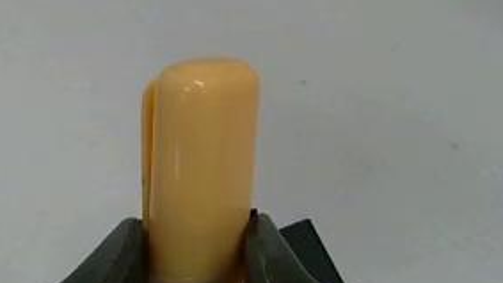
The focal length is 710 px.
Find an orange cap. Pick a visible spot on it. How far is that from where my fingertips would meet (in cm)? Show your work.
Where the fingertips would meet: pixel (199, 233), depth ≈ 14.9 cm
Orange cap: pixel (199, 164), depth ≈ 12.9 cm
Ahead = object depth - fingertip depth = 12.9 - 14.9 = -2.0 cm
Right of the fingertips ≈ 0.1 cm
Down from the fingertips ≈ -1.5 cm
Distance = √(ahead² + right² + down²) = √((-2.0)² + 0.1² + (-1.5)²) = 2.5 cm
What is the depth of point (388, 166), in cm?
35.0
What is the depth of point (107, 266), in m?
0.112
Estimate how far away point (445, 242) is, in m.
0.328
